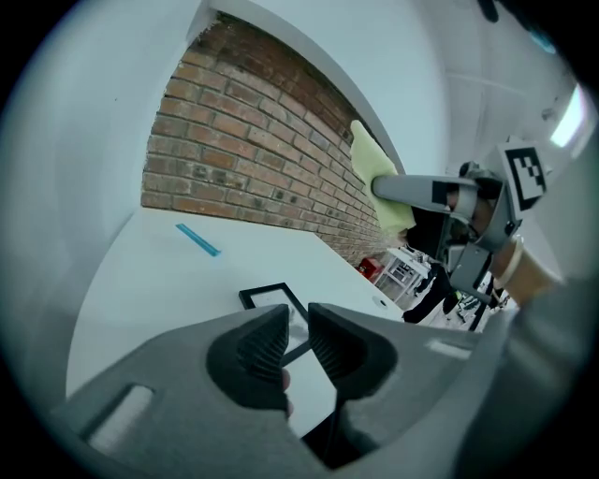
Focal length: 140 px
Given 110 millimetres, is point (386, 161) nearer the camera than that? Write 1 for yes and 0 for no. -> 0
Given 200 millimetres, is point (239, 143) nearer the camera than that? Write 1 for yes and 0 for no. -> 0
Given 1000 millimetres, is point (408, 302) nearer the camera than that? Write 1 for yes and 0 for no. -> 0
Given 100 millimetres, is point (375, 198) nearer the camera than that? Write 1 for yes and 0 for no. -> 0
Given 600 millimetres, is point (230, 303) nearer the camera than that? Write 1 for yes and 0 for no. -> 1
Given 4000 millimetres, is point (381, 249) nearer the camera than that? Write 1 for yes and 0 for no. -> 1
